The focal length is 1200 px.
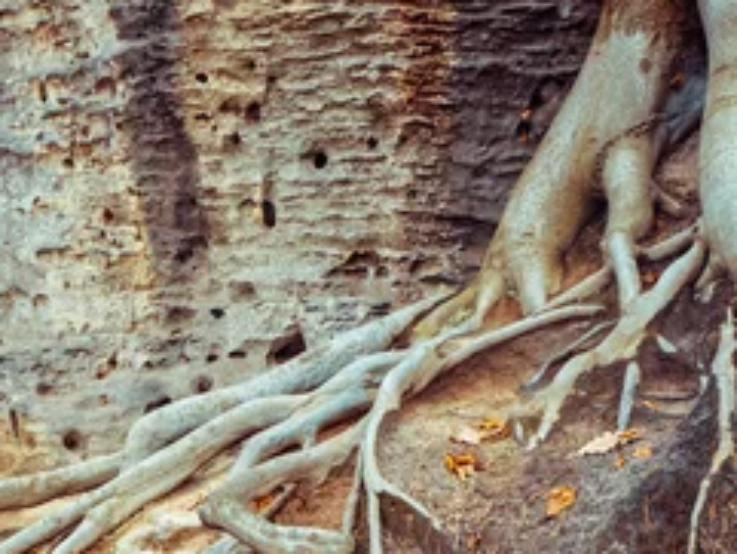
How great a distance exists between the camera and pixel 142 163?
5691 mm

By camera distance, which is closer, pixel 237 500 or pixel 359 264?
pixel 237 500

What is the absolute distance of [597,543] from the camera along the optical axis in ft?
11.2

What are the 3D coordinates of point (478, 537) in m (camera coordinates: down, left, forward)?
(0.78, -0.32, 3.65)

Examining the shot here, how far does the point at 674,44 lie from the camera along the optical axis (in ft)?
17.5

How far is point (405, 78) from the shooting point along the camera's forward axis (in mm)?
5668

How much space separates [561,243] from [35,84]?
2697 mm

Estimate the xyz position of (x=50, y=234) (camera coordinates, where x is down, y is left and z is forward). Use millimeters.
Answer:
(-222, 1582, 5876)

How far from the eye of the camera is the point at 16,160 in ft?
19.6

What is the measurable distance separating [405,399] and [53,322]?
2238mm

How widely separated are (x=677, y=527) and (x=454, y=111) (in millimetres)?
2803

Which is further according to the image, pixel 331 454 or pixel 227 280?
pixel 227 280

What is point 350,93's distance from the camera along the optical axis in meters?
5.63

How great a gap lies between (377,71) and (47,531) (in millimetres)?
2553

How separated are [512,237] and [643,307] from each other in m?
0.92

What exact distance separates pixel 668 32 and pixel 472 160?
0.99 meters

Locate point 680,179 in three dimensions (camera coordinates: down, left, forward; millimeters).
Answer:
(-376, -1212, 5116)

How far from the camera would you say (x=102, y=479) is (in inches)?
198

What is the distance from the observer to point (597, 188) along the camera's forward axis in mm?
5205

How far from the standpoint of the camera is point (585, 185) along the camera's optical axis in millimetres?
5214

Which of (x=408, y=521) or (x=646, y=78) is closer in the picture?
(x=408, y=521)
